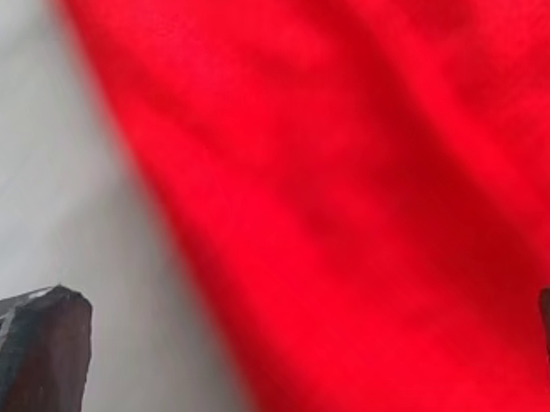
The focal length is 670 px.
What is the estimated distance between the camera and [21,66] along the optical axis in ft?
0.47

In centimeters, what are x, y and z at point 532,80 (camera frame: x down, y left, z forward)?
(-2.4, -4.9, 12.7)

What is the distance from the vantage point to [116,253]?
0.13 m

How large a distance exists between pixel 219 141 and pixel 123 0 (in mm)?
42

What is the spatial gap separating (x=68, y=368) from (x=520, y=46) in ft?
0.33

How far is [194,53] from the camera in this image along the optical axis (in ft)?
0.47

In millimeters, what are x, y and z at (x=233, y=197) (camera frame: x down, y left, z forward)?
(-1, 8, 130)

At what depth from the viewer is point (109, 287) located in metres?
0.13

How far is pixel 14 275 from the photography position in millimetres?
128

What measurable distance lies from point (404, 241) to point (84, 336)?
0.198ft

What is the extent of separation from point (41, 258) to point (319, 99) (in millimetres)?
64

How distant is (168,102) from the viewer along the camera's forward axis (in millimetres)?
139

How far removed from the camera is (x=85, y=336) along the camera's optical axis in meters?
0.10

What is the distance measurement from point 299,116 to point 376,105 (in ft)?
0.05

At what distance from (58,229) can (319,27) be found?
0.07 m

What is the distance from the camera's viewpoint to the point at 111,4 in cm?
14.8

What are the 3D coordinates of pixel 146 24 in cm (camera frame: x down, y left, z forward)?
(-4.0, 2.8, 14.6)

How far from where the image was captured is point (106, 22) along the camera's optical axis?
14.7 centimetres
